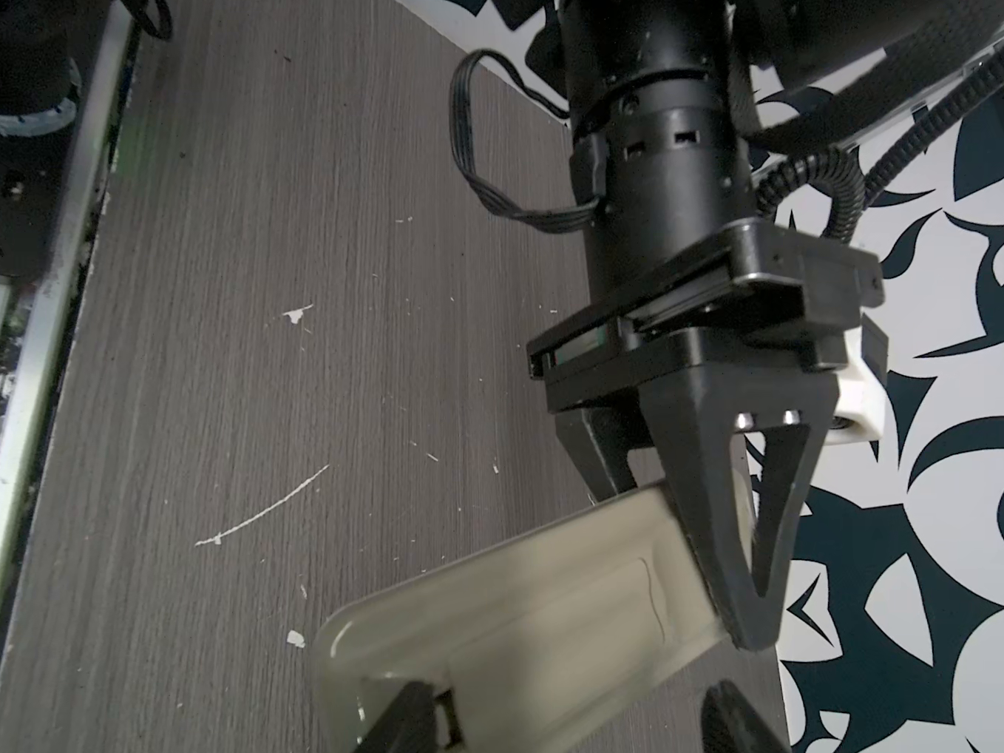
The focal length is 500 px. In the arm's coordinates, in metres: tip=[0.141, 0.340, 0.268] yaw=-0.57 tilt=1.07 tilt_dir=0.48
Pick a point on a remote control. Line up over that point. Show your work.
Remote control: at (525, 626)
Spot straight below the gripper: (515, 700)
Offset right in the picture ≈ 0.001 m
Offset up in the picture ≈ 0.014 m
Picture right, in the arm's axes = (cos(yaw), sin(yaw)) = (cos(-0.57), sin(-0.57)) = (0.842, -0.540)
Picture up, in the arm's axes = (-sin(yaw), cos(yaw)) = (0.540, 0.842)
Move = offset right * picture right + offset up * picture up = 0.001 * (0.842, -0.540) + 0.014 * (0.540, 0.842) = (0.008, 0.011) m
Target = tip + move = (0.141, 0.340) + (0.008, 0.011) = (0.149, 0.351) m
Length of the move = sqrt(0.008^2 + 0.011^2) = 0.014 m
Lined up before the move (within 0.02 m)? 0.014 < 0.02, so yes
